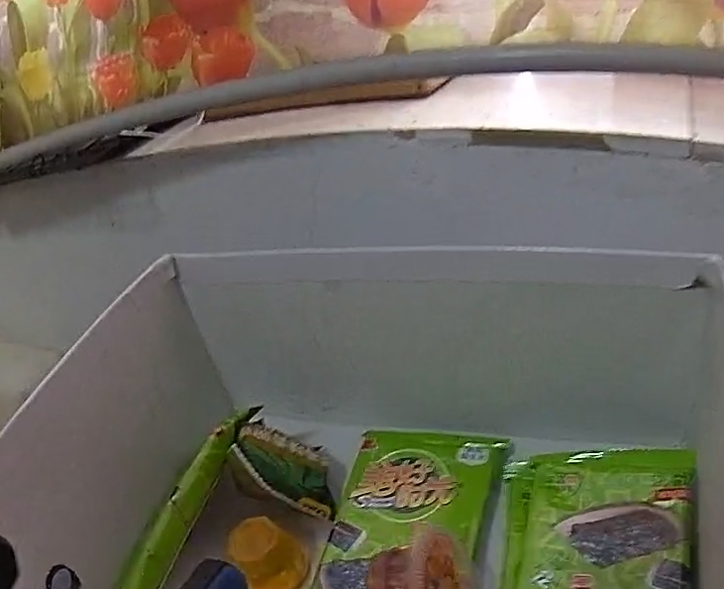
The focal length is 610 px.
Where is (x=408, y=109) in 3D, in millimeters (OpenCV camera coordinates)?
(30, -139, 443)

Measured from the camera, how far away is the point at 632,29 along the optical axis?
30.4 cm

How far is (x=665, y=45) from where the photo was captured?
0.300m

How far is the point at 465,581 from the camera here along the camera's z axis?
8.98 inches

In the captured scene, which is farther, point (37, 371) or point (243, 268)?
point (37, 371)

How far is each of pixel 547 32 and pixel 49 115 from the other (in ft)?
1.379

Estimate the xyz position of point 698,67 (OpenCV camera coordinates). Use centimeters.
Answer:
(18.3, -13.9, 29.5)

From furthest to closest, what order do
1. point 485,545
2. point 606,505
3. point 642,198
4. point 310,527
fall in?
1. point 642,198
2. point 310,527
3. point 485,545
4. point 606,505

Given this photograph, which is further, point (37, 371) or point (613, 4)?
point (37, 371)

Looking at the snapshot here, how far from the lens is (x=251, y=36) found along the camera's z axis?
388mm

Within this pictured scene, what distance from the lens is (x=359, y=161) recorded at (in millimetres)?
437

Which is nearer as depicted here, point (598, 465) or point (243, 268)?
point (598, 465)

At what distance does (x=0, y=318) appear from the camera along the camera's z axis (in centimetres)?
83.9

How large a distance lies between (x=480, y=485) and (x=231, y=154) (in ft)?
1.104

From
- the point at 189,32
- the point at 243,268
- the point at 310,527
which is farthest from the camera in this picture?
the point at 189,32

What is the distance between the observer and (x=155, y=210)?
0.559m

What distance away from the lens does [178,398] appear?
344 millimetres

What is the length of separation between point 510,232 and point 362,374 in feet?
0.504

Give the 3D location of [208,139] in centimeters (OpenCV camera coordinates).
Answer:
(-13.5, -13.4, 50.5)

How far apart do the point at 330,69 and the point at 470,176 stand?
11.8 centimetres

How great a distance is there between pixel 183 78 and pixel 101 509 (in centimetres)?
30.0

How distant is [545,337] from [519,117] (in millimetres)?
183

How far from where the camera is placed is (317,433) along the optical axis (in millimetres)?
356
